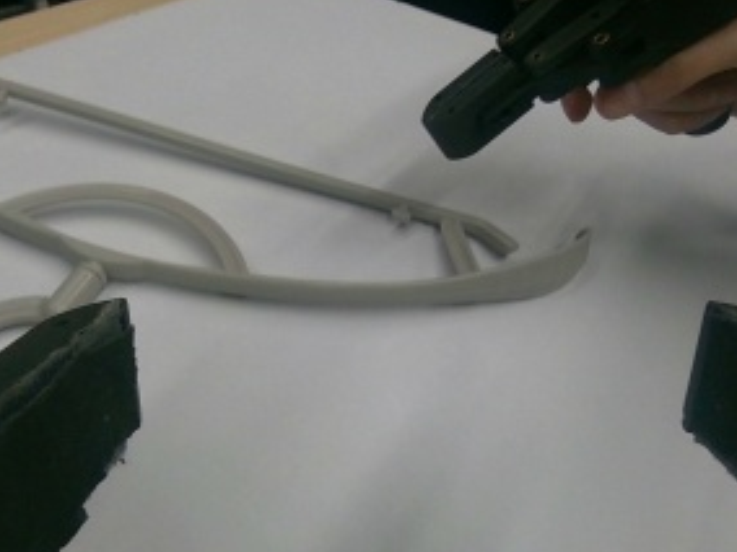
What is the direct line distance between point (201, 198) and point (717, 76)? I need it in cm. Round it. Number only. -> 25
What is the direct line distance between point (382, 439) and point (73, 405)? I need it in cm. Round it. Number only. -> 16
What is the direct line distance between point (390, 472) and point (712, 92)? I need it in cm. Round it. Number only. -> 21
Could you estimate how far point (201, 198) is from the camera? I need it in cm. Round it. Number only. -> 30
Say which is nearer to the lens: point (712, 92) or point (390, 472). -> point (390, 472)
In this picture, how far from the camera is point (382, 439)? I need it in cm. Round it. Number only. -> 22
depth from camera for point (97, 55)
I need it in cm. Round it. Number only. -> 39
